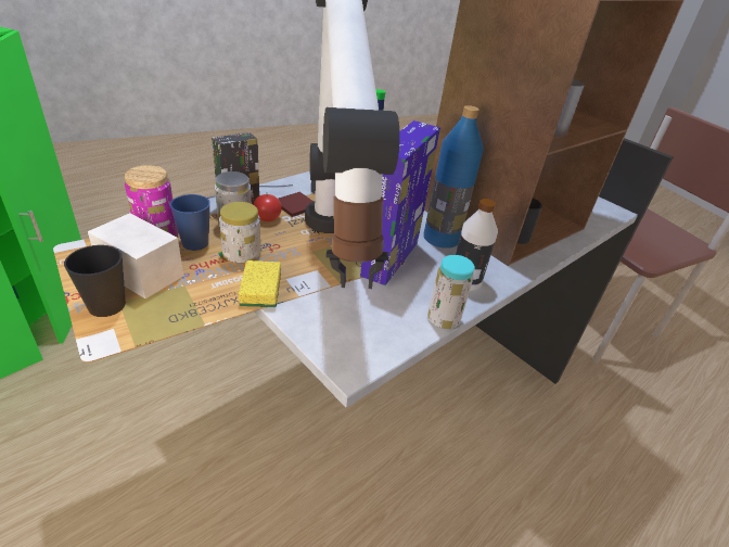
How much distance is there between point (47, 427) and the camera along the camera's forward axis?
1471 millimetres

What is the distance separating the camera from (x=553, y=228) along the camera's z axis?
1.24 m

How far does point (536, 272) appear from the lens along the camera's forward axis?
1.08m

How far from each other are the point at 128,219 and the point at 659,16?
1127 mm

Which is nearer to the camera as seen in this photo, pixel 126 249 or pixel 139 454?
pixel 126 249

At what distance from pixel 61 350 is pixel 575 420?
1.79 m

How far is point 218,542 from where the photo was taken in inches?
49.57

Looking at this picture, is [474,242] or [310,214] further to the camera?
[310,214]

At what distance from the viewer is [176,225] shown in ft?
3.26

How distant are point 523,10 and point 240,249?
0.69 meters

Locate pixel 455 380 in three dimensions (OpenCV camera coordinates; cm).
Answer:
(33.0, 38.8, 176.4)

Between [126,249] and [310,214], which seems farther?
[310,214]

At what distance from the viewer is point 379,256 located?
0.68 m

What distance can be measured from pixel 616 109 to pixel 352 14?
69.7 cm

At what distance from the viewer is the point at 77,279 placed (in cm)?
78.4

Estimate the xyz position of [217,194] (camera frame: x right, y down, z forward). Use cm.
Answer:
(-30.8, -16.5, 103.4)

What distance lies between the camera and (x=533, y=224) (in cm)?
113.6
